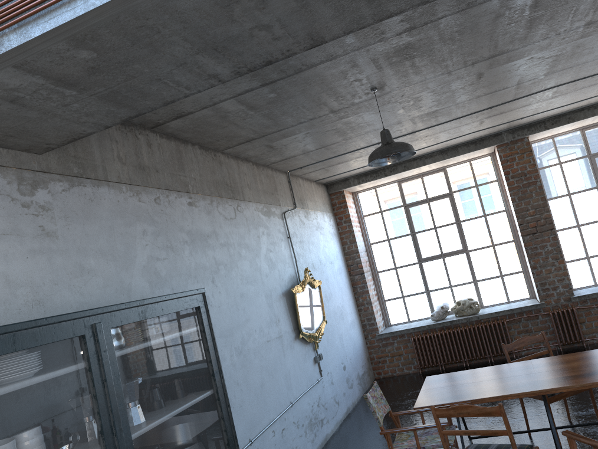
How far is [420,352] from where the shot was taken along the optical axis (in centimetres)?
959

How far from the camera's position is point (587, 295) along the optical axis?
879 cm

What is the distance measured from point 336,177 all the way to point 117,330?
7288mm

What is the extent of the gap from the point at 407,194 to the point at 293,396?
555 centimetres

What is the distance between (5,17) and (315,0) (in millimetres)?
1344

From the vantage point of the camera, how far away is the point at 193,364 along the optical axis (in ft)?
11.9

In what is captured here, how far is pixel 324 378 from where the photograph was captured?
7528 mm

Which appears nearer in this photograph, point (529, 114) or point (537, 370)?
point (537, 370)

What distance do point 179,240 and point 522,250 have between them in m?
7.26

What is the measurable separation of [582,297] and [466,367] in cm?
228

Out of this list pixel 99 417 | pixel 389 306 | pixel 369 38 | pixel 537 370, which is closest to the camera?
pixel 99 417

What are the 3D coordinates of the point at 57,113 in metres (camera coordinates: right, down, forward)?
(-1.38, -0.63, 2.98)

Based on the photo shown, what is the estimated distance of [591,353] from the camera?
4.86m

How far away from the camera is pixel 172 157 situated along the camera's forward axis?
519 cm

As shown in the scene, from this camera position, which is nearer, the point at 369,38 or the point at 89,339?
the point at 89,339

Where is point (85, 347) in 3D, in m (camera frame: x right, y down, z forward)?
(-1.12, 0.64, 2.75)

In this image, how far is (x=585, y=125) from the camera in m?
9.49

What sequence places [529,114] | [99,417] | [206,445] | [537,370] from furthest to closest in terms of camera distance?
[529,114] > [537,370] > [206,445] > [99,417]

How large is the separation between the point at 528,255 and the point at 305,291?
434 centimetres

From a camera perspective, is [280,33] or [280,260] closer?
[280,33]

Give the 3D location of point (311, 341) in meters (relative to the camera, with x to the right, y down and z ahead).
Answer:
(0.18, 1.62, 7.25)

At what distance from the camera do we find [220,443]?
369 cm

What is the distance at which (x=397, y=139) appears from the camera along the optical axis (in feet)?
26.0
